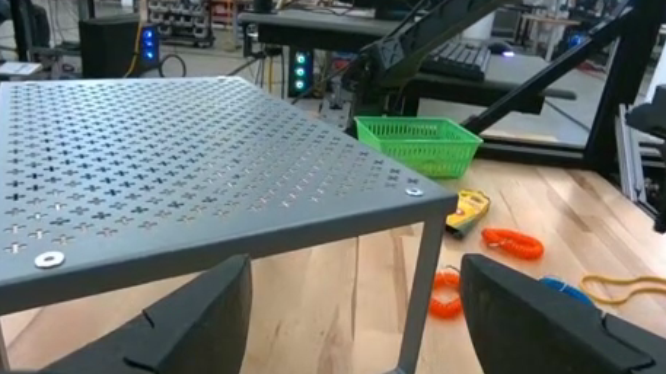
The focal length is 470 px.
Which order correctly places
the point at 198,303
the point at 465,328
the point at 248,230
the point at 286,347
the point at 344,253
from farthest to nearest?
the point at 344,253 → the point at 465,328 → the point at 286,347 → the point at 248,230 → the point at 198,303

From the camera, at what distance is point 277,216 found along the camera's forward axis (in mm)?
201

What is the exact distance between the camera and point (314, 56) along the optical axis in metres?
1.179

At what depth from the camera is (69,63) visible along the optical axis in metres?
3.690

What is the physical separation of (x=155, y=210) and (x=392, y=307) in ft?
0.765

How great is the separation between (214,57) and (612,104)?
411.4 centimetres

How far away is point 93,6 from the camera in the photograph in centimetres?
352.5

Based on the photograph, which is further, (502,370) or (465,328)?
(465,328)

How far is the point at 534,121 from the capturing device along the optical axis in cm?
86.2

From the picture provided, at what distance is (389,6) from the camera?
3.815 ft

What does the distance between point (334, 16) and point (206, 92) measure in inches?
33.92

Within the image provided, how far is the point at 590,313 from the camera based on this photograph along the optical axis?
76 millimetres

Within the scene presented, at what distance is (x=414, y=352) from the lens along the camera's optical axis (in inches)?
11.55

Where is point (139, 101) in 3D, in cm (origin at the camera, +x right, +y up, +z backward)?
(-14.7, 6.5, -35.2)

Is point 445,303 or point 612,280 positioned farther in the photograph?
point 612,280

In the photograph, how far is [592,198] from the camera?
2.090 feet

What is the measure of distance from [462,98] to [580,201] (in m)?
0.474

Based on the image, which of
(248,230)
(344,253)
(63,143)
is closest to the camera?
(248,230)

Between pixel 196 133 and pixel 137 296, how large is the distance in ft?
0.484

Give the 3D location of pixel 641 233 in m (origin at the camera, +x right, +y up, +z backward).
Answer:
(0.357, -0.054, -0.556)

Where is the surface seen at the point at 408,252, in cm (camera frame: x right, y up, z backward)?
(7.1, -6.2, -44.9)

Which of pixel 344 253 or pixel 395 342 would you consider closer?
pixel 395 342

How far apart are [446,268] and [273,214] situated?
0.271 metres
